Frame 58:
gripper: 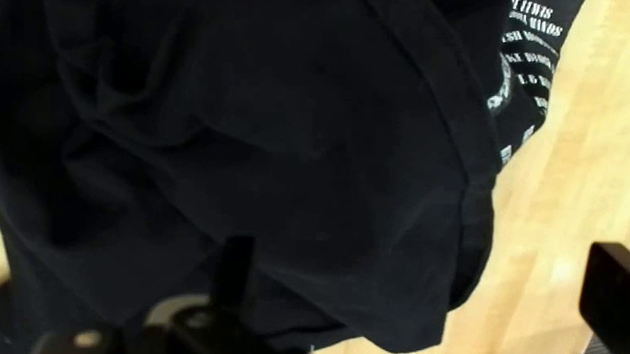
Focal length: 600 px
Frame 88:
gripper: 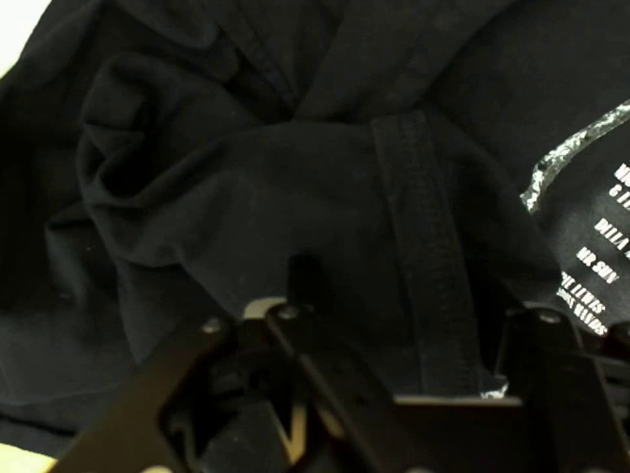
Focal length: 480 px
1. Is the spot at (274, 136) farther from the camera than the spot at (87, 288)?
Nope
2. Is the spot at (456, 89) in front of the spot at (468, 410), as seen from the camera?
Nope
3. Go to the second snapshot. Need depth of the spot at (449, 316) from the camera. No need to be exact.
It's about 0.14 m away.
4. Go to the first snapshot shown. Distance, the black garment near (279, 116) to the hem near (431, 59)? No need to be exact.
approx 0.06 m
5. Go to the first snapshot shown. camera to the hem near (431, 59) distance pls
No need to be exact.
Roughly 0.22 m from the viewpoint.
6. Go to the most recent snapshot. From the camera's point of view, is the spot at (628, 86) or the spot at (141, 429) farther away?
The more distant is the spot at (628, 86).
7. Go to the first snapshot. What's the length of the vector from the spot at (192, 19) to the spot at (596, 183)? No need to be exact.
About 0.33 m, straight-line.
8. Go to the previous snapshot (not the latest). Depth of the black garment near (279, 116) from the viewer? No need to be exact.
0.24 m or so.
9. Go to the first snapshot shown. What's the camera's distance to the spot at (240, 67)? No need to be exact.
I'd estimate 0.23 m.
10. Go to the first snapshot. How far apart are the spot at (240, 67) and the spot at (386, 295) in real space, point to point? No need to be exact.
It's about 0.12 m.
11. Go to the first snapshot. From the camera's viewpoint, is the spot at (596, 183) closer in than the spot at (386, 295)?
Nope
